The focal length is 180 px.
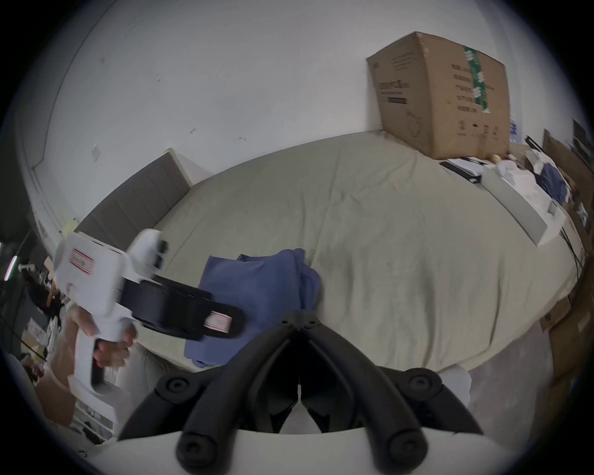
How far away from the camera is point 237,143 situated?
1058 millimetres

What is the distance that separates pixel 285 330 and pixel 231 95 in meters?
1.266

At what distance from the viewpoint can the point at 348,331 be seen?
0.692 feet

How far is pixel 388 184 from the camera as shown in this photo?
1.417 ft

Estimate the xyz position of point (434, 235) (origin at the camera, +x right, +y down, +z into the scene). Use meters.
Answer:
(0.264, -0.004, 0.271)

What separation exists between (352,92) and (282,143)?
0.563 metres

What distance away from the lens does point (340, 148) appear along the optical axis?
2.478 ft

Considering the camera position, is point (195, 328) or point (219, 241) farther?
point (219, 241)

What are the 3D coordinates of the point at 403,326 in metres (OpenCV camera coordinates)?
(0.143, 0.119, 0.189)

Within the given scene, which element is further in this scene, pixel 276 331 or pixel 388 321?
pixel 388 321

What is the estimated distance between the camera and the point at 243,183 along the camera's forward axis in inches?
30.24

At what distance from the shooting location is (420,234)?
0.284 m

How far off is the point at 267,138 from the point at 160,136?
893 millimetres

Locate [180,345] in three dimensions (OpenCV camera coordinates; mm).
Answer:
(-231, 215, 256)

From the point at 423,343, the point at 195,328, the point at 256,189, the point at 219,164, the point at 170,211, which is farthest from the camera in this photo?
the point at 219,164

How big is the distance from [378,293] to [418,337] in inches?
3.56

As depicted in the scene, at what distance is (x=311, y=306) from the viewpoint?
0.799 feet

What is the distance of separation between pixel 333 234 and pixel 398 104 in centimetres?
78.6

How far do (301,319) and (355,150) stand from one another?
2.540ft

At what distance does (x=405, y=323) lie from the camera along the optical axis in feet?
0.627

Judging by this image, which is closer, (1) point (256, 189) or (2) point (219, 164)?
(1) point (256, 189)

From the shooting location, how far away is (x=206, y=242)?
0.490 metres

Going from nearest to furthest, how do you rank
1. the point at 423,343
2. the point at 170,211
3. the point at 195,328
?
1. the point at 195,328
2. the point at 423,343
3. the point at 170,211
